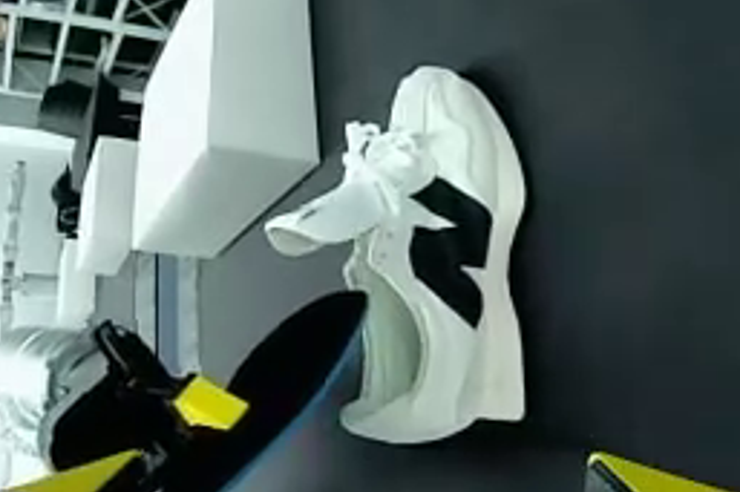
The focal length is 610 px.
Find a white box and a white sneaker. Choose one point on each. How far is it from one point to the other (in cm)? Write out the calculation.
White box: at (105, 228), depth ~ 156.8 cm
White sneaker: at (424, 205), depth ~ 41.7 cm
Gap in the image plane ~ 76.8 cm
Depth gap = 156.8 - 41.7 = 115.1 cm
Straight-line distance = sqrt(gap in the image plane**2 + depth gap**2) = sqrt(76.8**2 + 115.1**2) = 138.4 cm
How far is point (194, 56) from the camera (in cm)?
72.1
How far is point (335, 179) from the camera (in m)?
0.671
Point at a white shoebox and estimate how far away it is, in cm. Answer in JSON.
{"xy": [226, 119], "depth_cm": 64.6}
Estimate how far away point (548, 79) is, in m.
0.417
